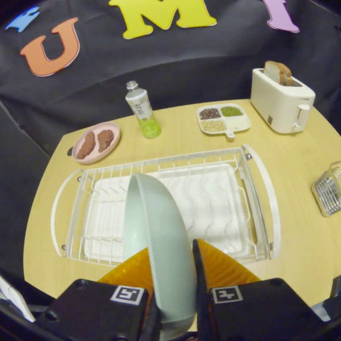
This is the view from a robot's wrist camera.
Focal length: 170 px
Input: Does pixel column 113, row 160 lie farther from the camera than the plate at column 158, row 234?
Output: Yes.
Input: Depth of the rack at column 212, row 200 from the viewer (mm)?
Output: 362 millimetres.
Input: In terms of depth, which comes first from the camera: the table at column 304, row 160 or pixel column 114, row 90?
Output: The table at column 304, row 160.
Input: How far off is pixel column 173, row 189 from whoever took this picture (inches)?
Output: 15.9 inches.
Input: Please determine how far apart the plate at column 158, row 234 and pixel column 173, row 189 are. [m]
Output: 0.313 metres.
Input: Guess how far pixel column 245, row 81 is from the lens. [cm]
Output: 58.7 centimetres.
